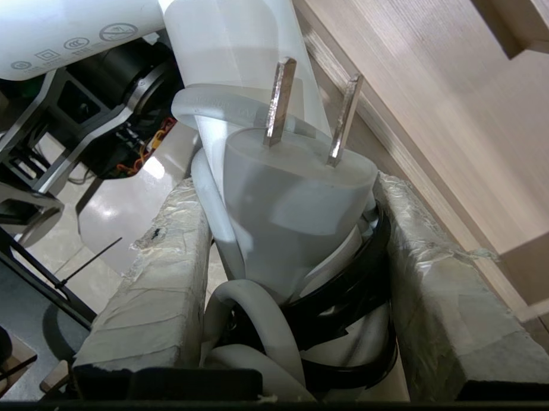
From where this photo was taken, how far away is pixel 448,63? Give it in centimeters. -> 45.3cm
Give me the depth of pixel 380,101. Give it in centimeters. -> 48.6cm
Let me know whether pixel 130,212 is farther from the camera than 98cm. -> no
